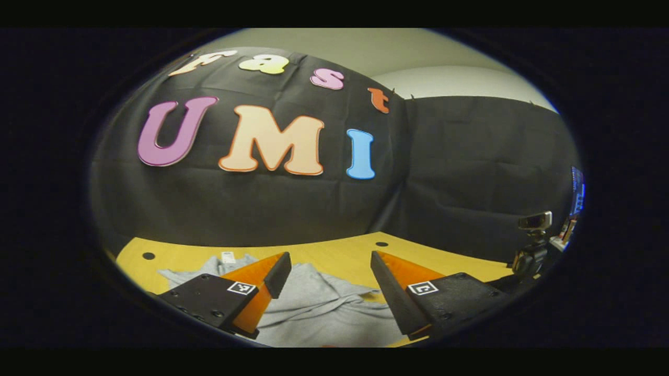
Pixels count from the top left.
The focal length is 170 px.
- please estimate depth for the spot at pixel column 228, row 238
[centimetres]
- 50 cm.
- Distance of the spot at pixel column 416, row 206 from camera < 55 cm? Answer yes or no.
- No.
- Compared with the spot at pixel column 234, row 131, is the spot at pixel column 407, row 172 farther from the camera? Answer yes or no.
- Yes.
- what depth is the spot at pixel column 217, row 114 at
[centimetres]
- 43 cm.
